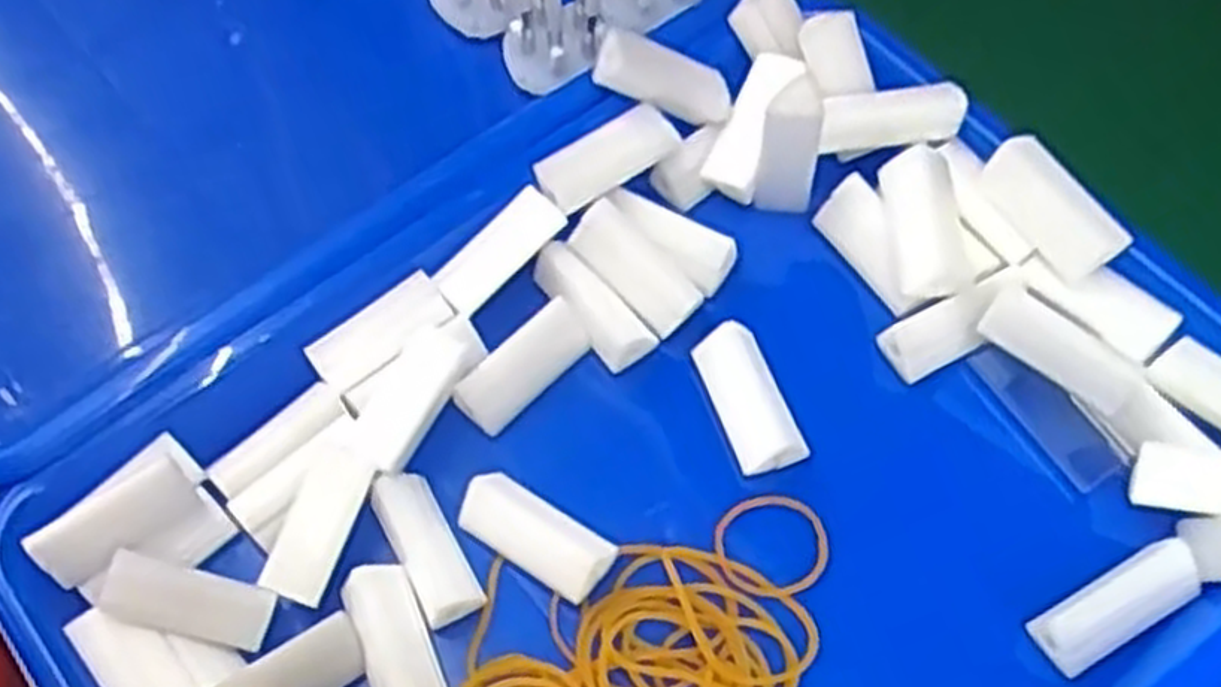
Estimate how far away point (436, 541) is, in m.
0.315
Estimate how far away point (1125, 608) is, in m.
0.297
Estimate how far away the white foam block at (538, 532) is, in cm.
32.2
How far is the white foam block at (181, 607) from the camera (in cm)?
30.6
